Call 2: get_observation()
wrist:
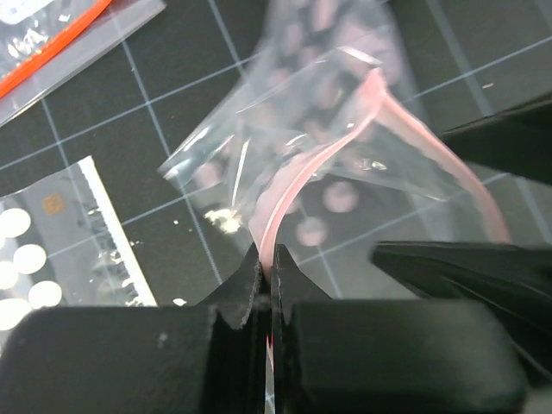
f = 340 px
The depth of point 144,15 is 36 cm.
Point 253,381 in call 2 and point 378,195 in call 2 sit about 30 cm from each other.
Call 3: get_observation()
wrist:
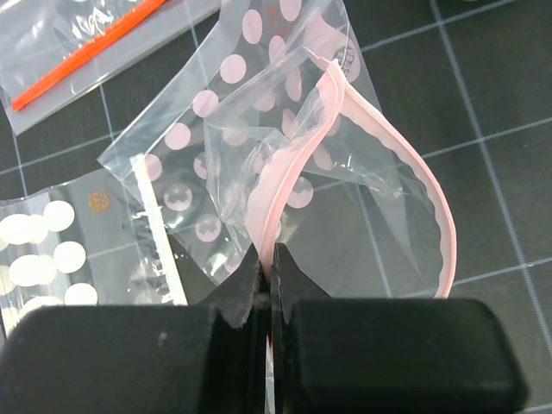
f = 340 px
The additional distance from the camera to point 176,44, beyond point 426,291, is 4 cm.
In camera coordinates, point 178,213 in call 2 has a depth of 34 cm.
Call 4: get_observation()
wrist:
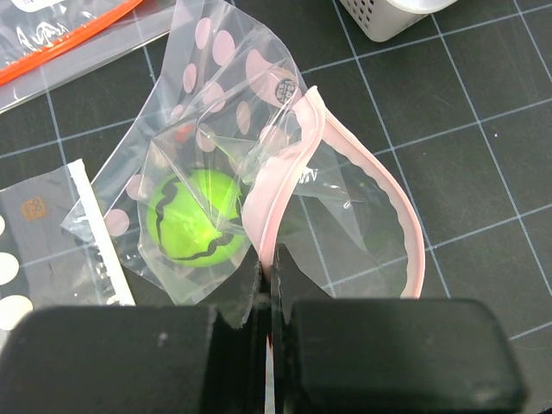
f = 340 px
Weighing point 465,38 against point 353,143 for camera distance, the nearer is point 353,143.
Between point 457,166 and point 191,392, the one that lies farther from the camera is point 457,166.
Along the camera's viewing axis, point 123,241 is 32 cm out.
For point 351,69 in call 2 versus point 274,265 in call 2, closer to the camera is point 274,265 in call 2.
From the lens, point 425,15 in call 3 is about 29 cm away.
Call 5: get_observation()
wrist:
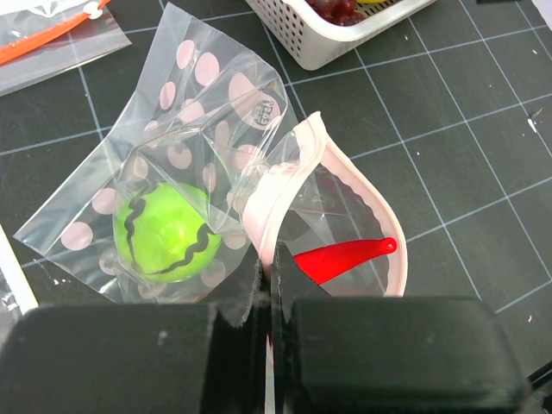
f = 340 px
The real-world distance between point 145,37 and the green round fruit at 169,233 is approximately 22 cm.
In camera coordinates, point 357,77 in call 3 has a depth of 29 cm.
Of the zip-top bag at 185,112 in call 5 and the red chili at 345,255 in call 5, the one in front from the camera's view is the red chili.
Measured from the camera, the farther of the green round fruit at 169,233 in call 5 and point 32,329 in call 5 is the green round fruit at 169,233 in call 5.
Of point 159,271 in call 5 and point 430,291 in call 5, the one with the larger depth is point 430,291 in call 5.
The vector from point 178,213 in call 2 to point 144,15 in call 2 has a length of 22 cm.
